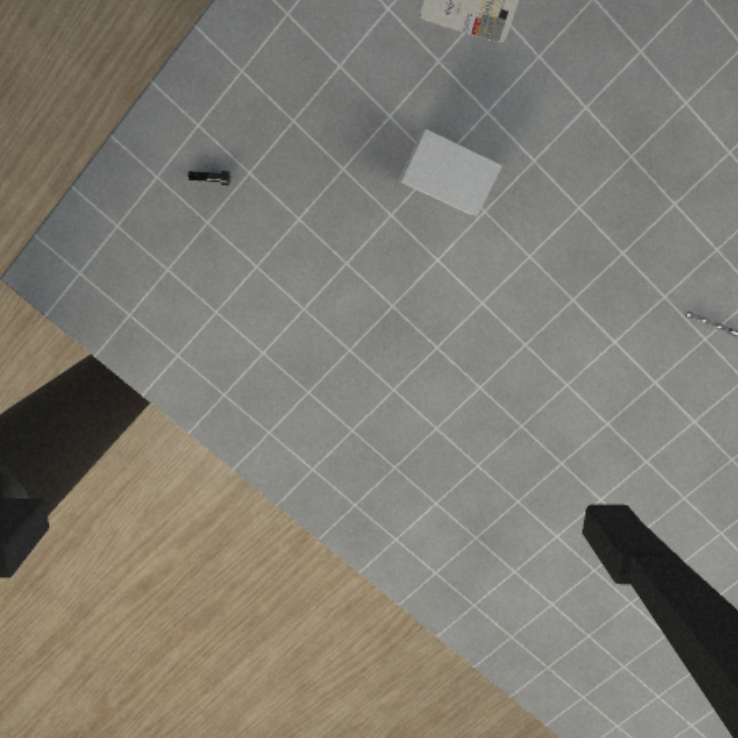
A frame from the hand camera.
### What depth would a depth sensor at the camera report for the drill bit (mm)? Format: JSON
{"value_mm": 395}

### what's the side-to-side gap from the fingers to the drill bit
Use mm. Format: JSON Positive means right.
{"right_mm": 269}

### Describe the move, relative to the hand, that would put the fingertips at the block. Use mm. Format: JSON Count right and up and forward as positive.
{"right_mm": 72, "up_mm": 58, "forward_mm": 262}

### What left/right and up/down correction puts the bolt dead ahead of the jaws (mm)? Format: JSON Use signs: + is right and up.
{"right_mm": -74, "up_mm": 56}

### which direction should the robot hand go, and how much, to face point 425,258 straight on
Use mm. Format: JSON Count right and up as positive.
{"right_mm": 64, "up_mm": 3}

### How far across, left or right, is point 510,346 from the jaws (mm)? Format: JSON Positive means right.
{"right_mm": 125}

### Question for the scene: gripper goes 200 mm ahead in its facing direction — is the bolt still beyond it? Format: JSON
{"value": true}

